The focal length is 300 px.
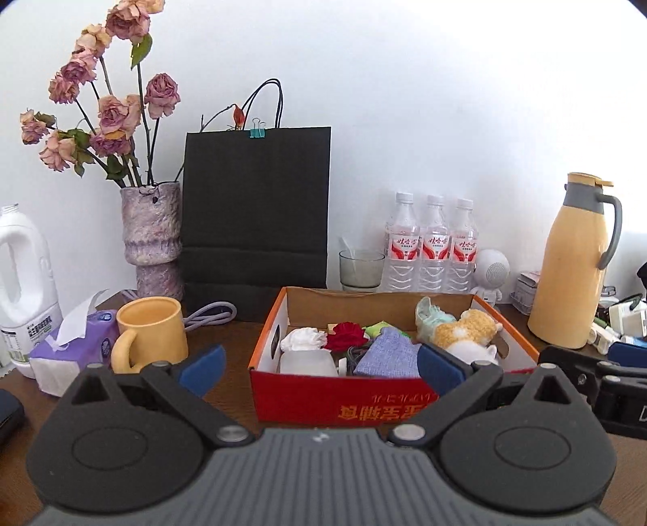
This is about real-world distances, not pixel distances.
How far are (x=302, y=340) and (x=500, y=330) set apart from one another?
29.1 centimetres

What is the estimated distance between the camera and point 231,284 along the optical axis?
20.18 inches

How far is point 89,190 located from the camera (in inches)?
22.54

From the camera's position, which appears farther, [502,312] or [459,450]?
[502,312]

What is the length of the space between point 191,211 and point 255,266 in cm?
14.9

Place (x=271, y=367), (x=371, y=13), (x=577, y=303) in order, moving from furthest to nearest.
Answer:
(x=371, y=13)
(x=577, y=303)
(x=271, y=367)

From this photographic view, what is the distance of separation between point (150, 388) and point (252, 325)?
446 millimetres

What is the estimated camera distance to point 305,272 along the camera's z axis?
1.638ft

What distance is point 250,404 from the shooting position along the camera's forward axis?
320 millimetres

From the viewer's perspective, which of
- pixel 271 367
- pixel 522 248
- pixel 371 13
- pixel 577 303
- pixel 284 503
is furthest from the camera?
pixel 522 248

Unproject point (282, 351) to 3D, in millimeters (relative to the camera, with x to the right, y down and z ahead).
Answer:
(-55, 113, 414)

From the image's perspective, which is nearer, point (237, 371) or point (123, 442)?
point (123, 442)

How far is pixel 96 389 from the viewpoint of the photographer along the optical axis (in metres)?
0.071

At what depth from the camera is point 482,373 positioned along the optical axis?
83 millimetres

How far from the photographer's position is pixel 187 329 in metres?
0.448

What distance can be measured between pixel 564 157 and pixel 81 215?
1.223m

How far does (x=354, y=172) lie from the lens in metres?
0.562

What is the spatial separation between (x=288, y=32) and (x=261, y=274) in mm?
495

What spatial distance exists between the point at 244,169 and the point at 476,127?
47.2cm

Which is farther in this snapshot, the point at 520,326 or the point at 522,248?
the point at 522,248

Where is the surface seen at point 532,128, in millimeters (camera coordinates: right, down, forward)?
(481, -325, 509)

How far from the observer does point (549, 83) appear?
466mm

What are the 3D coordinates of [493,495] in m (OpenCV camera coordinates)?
(0.031, 0.040, 0.036)
